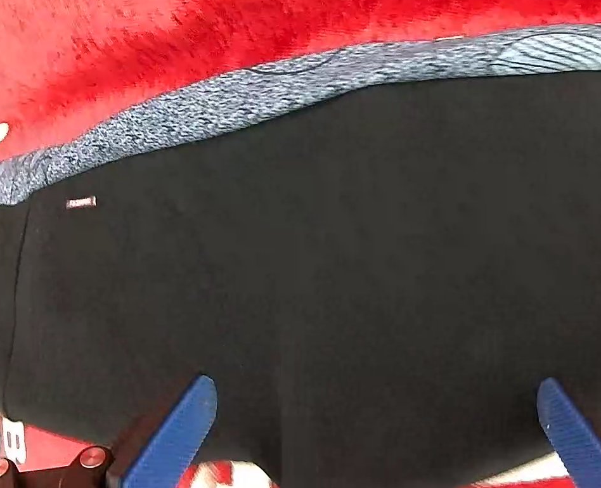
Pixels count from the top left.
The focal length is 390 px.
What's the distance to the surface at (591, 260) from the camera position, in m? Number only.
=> 0.115
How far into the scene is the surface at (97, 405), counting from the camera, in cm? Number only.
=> 16.4
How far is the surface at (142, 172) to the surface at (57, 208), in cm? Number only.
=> 7.4
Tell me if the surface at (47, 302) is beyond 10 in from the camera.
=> No.
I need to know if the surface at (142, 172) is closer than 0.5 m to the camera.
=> Yes.
